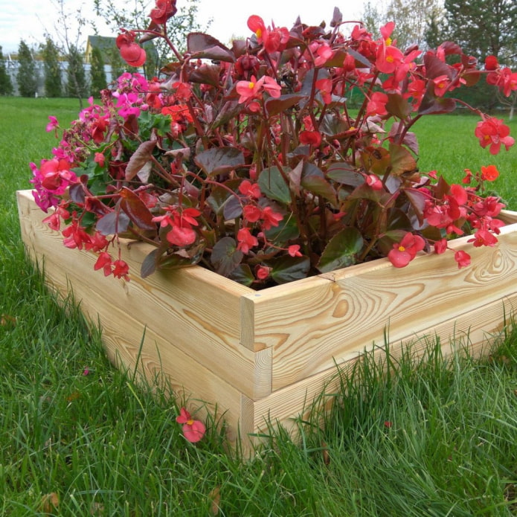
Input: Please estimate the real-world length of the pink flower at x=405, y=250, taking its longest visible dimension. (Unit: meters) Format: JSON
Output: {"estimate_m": 0.07}
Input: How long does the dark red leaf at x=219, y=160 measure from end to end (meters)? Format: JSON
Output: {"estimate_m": 0.08}
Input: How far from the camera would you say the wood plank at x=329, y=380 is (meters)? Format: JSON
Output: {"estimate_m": 1.42}
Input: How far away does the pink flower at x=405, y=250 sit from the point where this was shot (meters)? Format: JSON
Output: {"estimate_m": 1.43}
